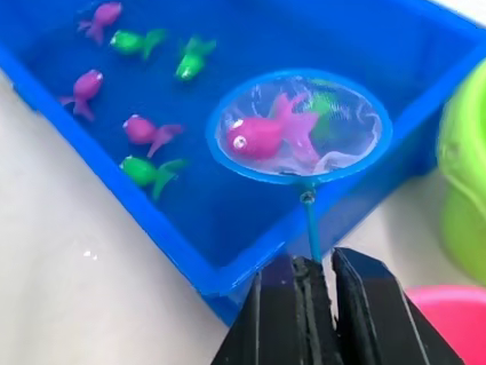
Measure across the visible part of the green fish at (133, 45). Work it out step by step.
Real span ≈ 3.5 cm
Endpoints: (112, 46), (158, 44)
Apparent span = √((158 - 112)² + (46 - 44)²) = 46 px
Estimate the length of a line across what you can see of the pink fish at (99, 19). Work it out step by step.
Real span ≈ 3.2 cm
Endpoints: (88, 37), (110, 3)
Apparent span = √((110 - 88)² + (37 - 3)²) = 40 px
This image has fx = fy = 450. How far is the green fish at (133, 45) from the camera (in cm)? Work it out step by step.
Distance from the camera = focal length · real span / apparent span = 450 · 3.5 / 46 = 34.2 cm
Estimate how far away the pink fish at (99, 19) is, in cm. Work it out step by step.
Distance from the camera = focal length · real span / apparent span = 450 · 3.2 / 40 = 36.0 cm
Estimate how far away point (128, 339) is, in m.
0.253
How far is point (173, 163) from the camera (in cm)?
28.2
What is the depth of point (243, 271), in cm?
18.5
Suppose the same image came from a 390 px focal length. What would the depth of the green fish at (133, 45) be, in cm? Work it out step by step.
Distance from the camera = focal length · real span / apparent span = 390 · 3.5 / 46 = 29.7 cm
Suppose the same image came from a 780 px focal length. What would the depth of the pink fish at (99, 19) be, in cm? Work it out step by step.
Distance from the camera = focal length · real span / apparent span = 780 · 3.2 / 40 = 62.4 cm
